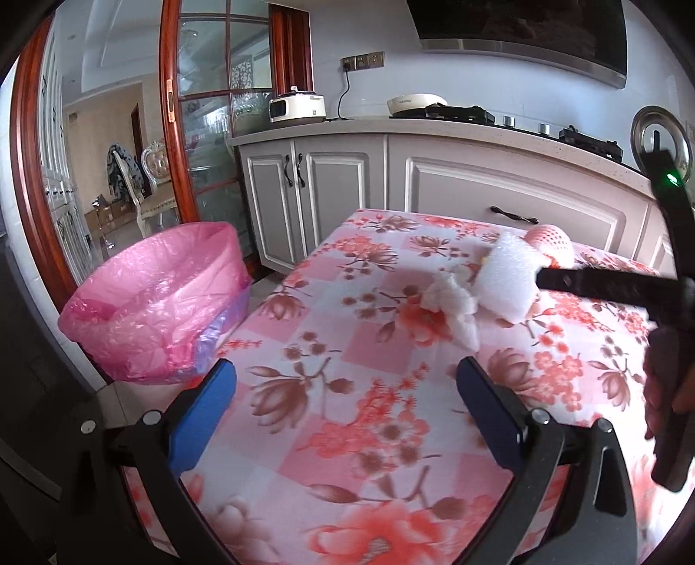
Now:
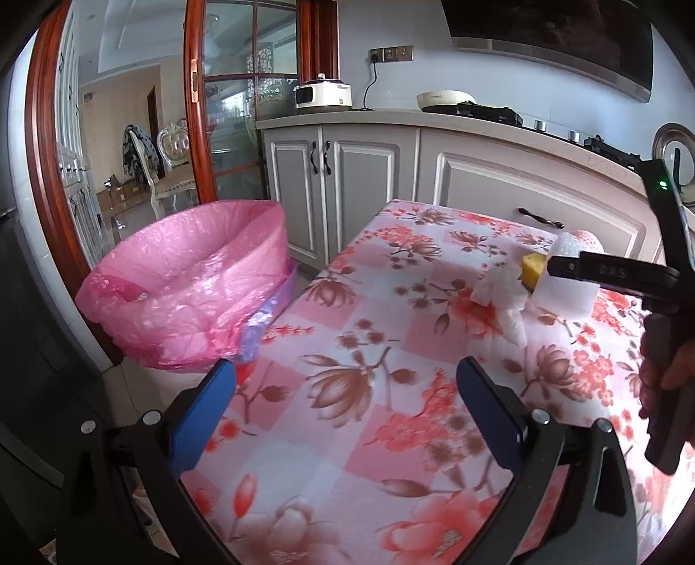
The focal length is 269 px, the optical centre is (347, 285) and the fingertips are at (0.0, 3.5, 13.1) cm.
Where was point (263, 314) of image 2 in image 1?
[212, 330]
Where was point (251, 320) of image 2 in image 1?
[202, 336]
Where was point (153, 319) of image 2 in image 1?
[117, 337]
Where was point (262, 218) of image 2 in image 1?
[211, 241]
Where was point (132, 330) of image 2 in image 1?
[103, 348]
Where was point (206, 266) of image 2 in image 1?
[156, 290]
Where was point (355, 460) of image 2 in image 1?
[288, 464]
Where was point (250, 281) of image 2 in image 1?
[197, 301]
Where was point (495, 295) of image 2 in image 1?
[442, 301]
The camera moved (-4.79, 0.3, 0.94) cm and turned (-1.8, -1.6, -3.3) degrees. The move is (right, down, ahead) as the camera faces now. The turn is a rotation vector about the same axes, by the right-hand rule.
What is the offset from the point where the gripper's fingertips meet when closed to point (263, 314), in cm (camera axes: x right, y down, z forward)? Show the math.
Match in image 1: (212, 330)
Lens distortion: too large to triangulate
Depth ≈ 21.5 cm
Right of the camera ≈ -7.0 cm
Down from the camera ≈ 2.4 cm
From the fingertips = (right, down, depth) - fingertips = (-7.0, 2.4, 21.5) - (0.0, 3.5, 13.1) = (-7.0, -1.1, 8.4) cm
Between the fingers? no
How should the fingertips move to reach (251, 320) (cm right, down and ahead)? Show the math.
Match in image 1: (202, 336)
Lens distortion: too large to triangulate
Depth ≈ 20.8 cm
Right of the camera ≈ -7.8 cm
Down from the camera ≈ 2.9 cm
From the fingertips = (right, down, depth) - fingertips = (-7.8, 2.9, 20.8) - (0.0, 3.5, 13.1) = (-7.8, -0.6, 7.7) cm
Between the fingers? no
